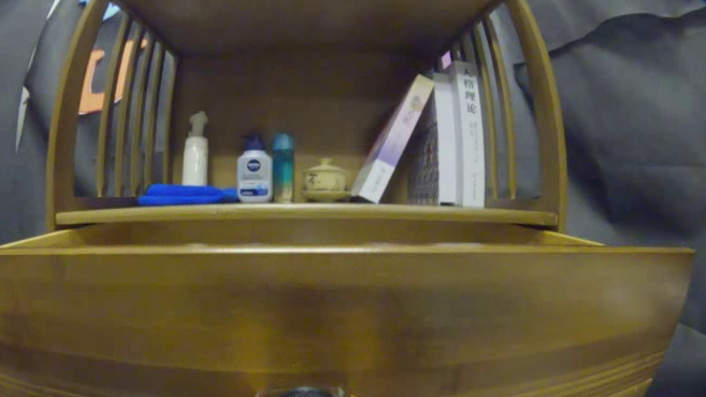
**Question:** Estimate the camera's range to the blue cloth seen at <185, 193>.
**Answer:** 47 centimetres

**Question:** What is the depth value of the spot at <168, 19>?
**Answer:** 45 centimetres

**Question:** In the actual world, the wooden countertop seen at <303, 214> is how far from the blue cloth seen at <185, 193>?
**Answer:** 27 centimetres

